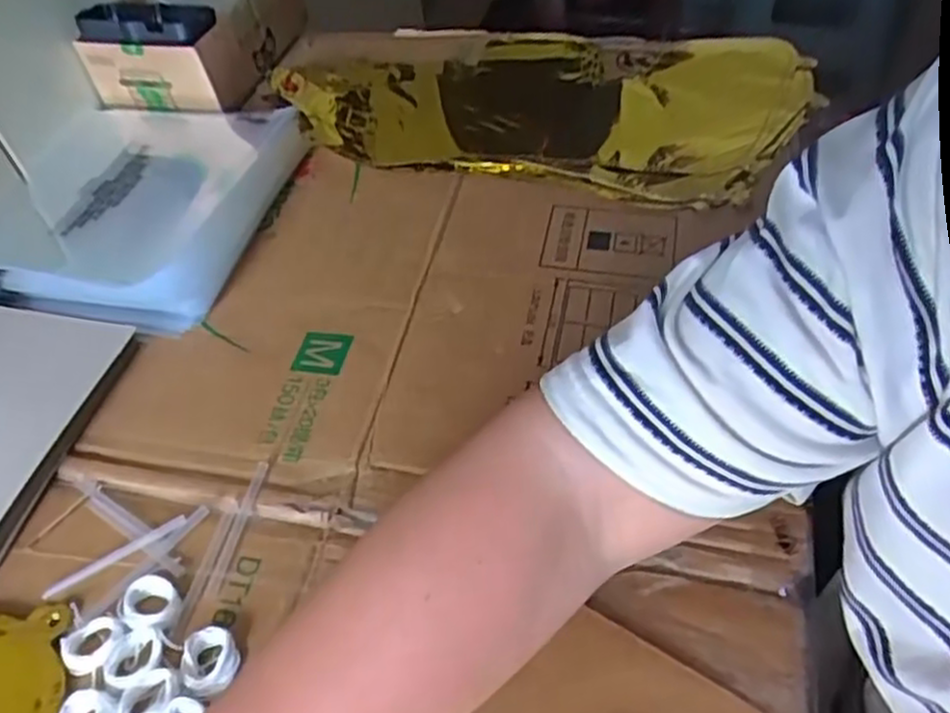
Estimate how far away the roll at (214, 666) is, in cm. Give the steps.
Edge pixels: (210, 625), (210, 697)
Physical size: about 3.5 cm
Size in pixels = 697 - 625 = 72 px
Focal length: about 760 px
Depth = focal length * physical size / size in pixels = 760 * 3.5 / 72 = 36.9 cm
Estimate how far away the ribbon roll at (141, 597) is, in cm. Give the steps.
Edge pixels: (118, 605), (182, 605)
Physical size: about 3.2 cm
Size in pixels = 182 - 118 = 64 px
Depth = focal length * physical size / size in pixels = 760 * 3.2 / 64 = 38.0 cm
